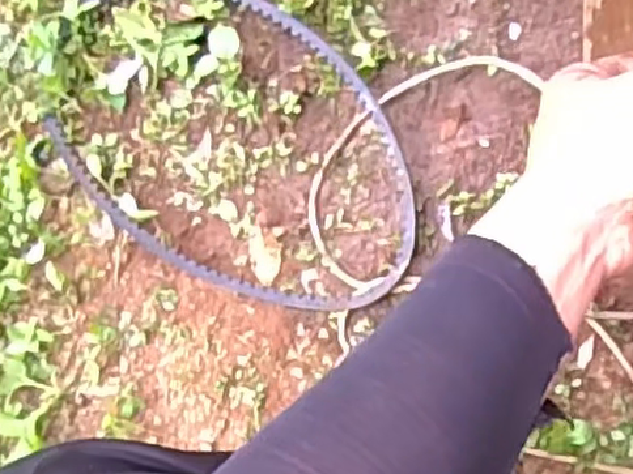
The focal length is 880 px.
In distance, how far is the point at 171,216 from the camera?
814 millimetres

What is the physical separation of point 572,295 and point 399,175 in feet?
1.37

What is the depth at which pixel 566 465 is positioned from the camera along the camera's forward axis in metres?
0.72

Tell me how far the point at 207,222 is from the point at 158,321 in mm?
101

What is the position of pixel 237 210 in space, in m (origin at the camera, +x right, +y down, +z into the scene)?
(-0.072, -0.023, 0.802)

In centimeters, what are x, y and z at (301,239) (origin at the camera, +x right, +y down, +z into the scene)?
(-1.3, 0.3, 78.6)

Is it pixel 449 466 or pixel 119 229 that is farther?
pixel 119 229

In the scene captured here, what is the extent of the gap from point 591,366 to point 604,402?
0.03 m

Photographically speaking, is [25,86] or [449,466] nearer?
[449,466]

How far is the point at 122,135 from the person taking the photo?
82.2 centimetres

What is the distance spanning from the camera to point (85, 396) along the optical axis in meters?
0.80

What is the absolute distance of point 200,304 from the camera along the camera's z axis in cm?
79.8

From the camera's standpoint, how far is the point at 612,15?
0.53 metres

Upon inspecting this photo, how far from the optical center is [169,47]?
79.7 centimetres

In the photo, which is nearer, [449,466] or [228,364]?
[449,466]

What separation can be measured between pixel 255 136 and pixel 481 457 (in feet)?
1.74

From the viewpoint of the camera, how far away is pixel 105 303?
0.81 m

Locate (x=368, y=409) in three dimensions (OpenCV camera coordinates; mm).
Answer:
(18, 59, 295)

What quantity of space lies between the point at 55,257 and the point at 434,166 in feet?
1.17

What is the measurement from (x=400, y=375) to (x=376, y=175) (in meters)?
0.49

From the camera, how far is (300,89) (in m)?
0.79
